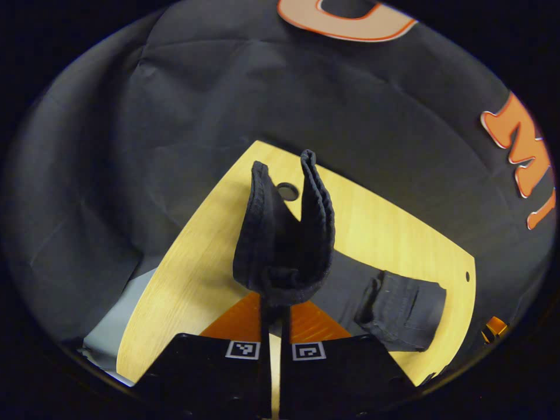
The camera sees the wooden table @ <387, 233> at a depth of 37.9 cm.
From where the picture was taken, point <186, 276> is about 21.3 cm away.
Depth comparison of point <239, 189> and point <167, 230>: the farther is point <167, 230>.
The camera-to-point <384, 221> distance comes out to 40.0 cm.
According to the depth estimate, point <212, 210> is 28.6 cm from the camera.
